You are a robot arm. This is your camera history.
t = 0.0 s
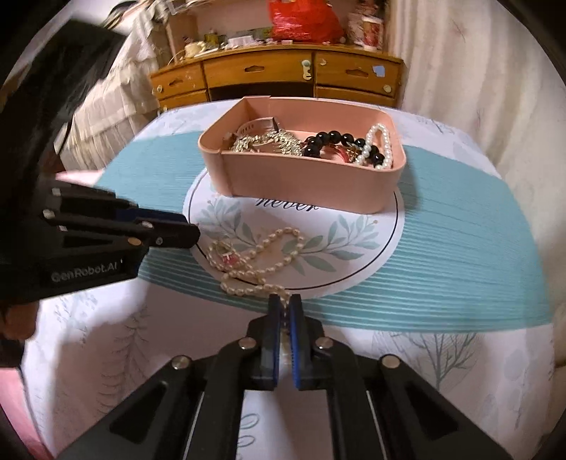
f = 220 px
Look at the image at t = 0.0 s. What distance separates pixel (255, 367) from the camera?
The camera is 7.2 cm from pixel (255, 367).

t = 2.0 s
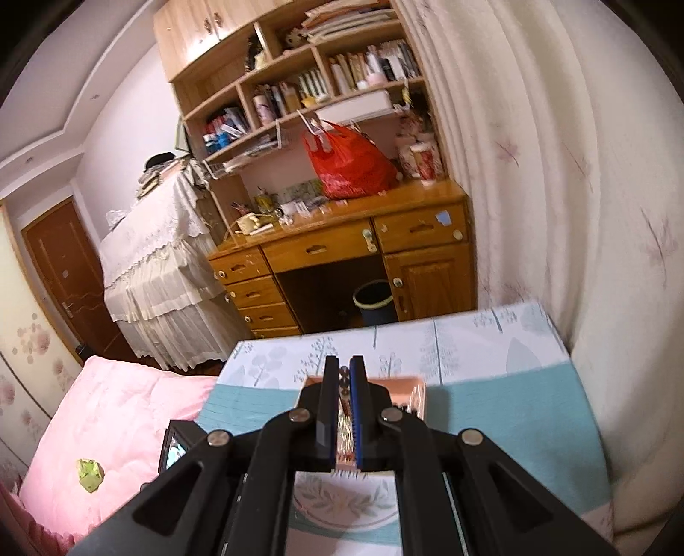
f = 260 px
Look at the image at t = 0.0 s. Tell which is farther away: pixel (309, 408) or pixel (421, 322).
I'd go with pixel (421, 322).

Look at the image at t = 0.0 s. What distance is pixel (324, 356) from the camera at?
Around 7.4 cm.

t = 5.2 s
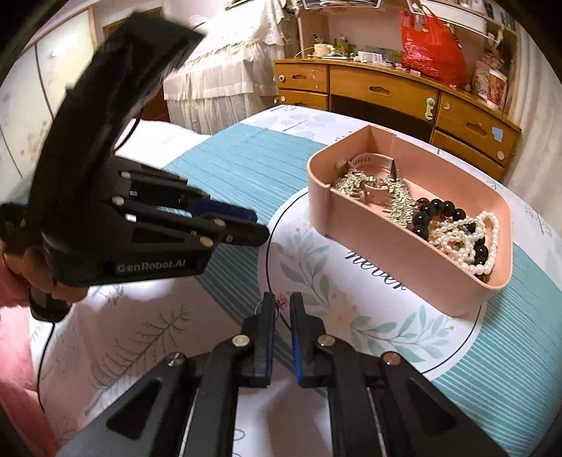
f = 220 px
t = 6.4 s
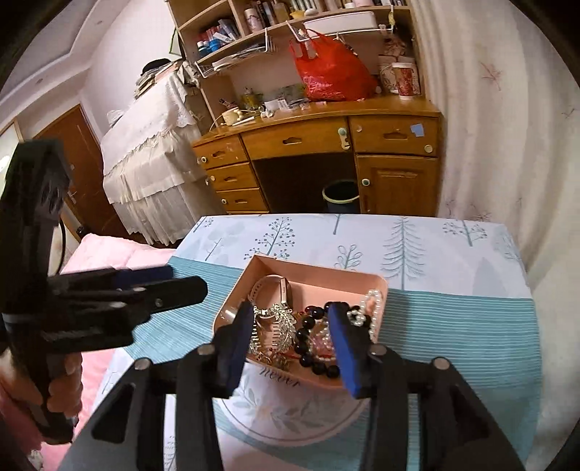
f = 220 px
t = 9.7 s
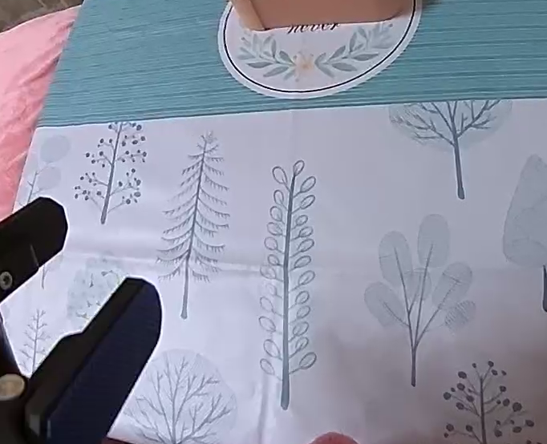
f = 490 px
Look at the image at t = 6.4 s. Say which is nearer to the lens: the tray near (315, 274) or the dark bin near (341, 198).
That would be the tray.

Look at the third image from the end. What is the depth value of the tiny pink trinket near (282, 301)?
Roughly 13.8 cm.

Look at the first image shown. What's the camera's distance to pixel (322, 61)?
It's roughly 59.8 cm from the lens.

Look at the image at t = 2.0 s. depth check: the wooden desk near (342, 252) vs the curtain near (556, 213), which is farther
Looks like the wooden desk.

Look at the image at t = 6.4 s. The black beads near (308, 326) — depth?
About 23.4 cm.

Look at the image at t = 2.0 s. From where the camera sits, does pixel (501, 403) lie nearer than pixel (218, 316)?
Yes

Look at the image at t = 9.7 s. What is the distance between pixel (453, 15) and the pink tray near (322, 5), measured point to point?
About 12.1 cm.

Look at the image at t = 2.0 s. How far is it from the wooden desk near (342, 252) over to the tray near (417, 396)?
Looks like 75.5 cm.

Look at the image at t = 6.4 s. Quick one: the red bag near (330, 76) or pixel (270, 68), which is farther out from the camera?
My answer is pixel (270, 68).

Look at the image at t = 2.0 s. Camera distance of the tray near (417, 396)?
Its depth is about 32.0 cm.

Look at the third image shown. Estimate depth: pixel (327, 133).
29.9 cm, roughly.

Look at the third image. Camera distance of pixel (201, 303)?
14.2 cm or so.

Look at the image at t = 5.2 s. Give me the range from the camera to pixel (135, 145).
Roughly 80.8 cm from the viewpoint.

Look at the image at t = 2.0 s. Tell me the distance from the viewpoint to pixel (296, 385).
Pixel (296, 385) sits about 43.6 cm away.

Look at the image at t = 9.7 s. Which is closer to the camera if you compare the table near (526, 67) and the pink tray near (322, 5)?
It looks like the table is nearer.

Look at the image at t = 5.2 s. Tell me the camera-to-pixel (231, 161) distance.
It's 27.1 cm away.

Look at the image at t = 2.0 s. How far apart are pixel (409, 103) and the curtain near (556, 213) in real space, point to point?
Best guess: 78.4 cm.

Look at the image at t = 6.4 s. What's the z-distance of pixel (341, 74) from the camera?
66.7 cm.

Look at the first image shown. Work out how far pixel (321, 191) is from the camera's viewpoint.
The camera is 16.1 cm from pixel (321, 191).

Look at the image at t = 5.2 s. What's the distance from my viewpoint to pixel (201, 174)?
I'd estimate 26.0 cm.

